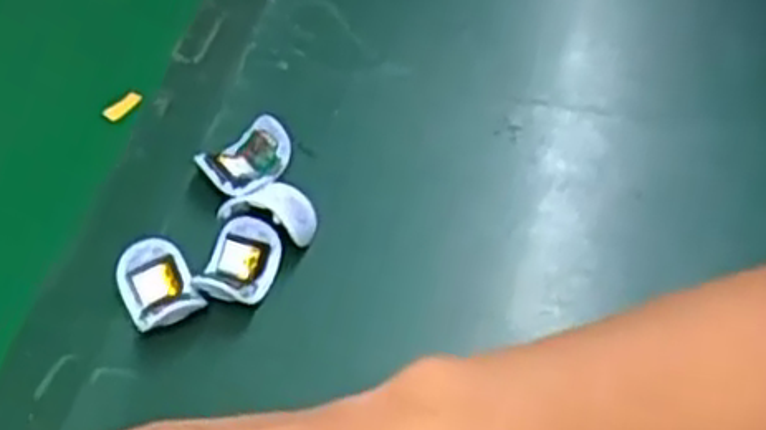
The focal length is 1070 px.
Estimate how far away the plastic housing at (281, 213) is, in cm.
49.2
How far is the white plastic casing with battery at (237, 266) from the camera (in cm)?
47.4
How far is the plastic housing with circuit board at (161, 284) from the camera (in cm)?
46.9
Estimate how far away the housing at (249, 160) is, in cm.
51.6
